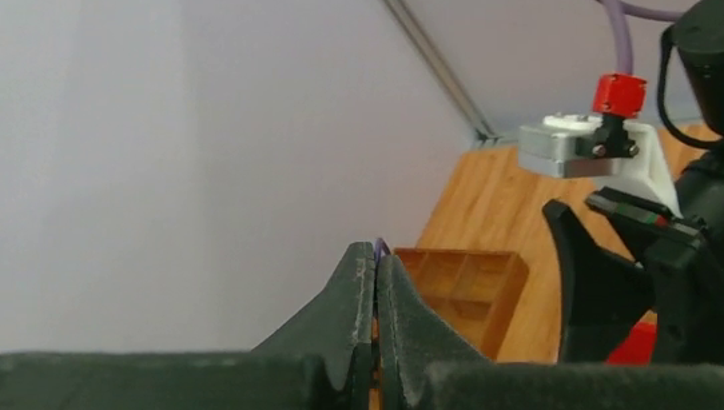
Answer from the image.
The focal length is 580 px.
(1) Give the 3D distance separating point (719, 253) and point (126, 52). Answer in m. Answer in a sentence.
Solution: The distance is about 0.701 m.
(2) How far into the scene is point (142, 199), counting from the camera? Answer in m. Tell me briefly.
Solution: Close to 0.752 m.
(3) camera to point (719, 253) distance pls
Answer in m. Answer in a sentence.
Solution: The depth is 0.284 m.
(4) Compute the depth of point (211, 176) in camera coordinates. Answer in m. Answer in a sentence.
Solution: It's about 0.819 m away.
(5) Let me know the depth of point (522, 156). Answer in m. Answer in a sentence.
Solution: That's 0.304 m.
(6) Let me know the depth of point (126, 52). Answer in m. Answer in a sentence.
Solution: That's 0.743 m.
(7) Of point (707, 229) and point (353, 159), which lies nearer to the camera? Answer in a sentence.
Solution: It's point (707, 229).
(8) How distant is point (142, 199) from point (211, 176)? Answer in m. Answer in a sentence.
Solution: The distance is about 0.104 m.
